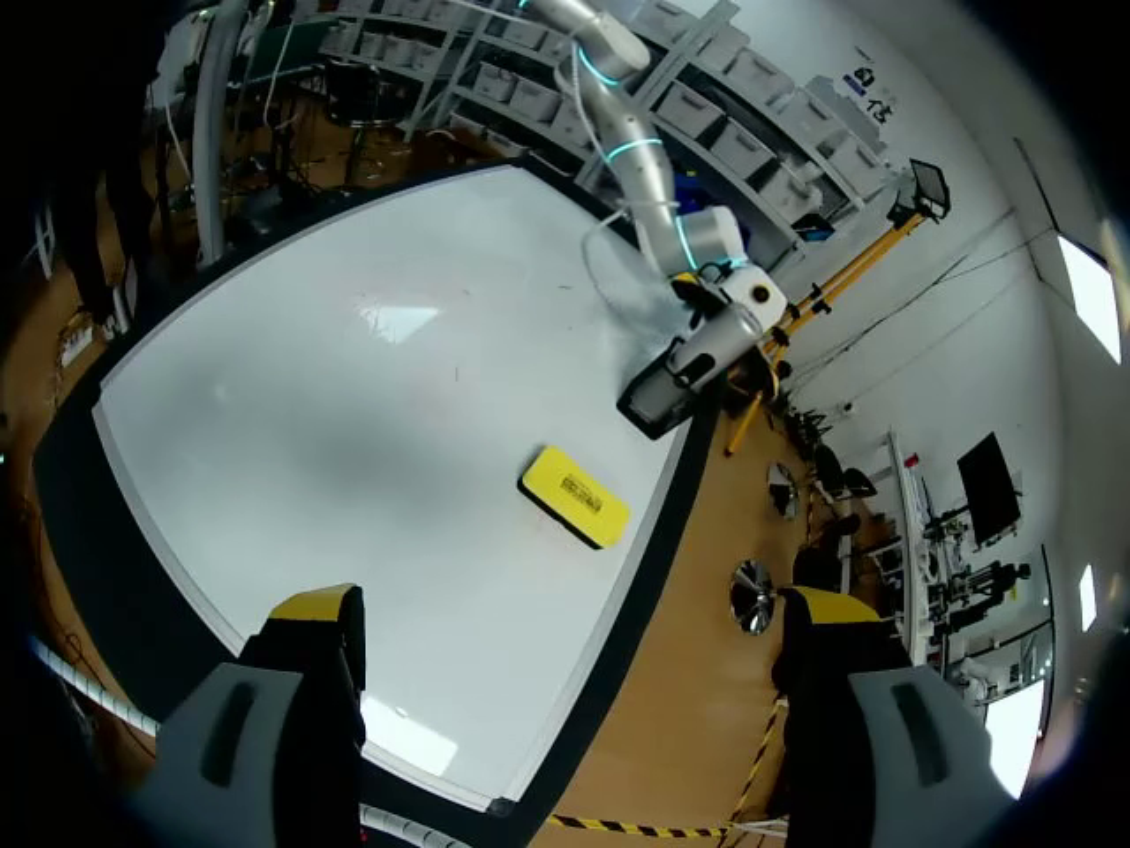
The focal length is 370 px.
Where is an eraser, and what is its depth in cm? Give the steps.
Location: (574, 497)
Opposite edges: (530, 461), (622, 538)
Size in pixels = sqrt((622 - 530)^2 + (538 - 461)^2) = 120 px
True size ≈ 11.7 cm
Distance = focal length * true size / size in pixels = 370 * 11.7 / 120 = 36.1 cm
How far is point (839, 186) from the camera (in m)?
1.19
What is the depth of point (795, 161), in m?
1.23
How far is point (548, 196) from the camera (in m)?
0.66
